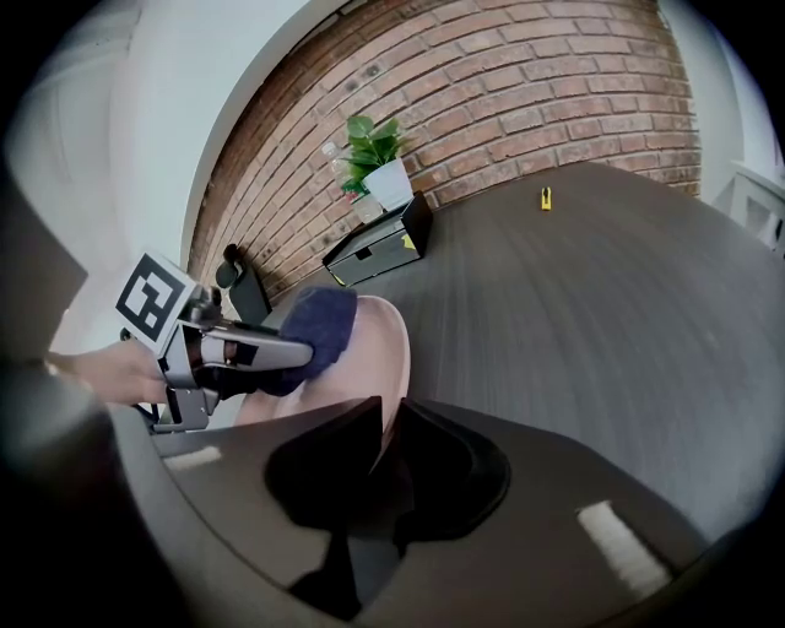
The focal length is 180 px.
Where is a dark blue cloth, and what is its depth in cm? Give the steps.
Location: (320, 319)
Opposite edges: (279, 329), (340, 353)
Apparent size = √((340 - 279)² + (353 - 329)²) = 66 px
Actual size ≈ 7.2 cm
Depth = focal length · actual size / apparent size = 180 · 7.2 / 66 = 19.6 cm
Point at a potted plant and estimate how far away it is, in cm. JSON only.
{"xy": [374, 162], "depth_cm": 34.0}
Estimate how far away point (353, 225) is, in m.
0.611
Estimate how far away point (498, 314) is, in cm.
15.1
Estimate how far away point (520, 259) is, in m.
0.183
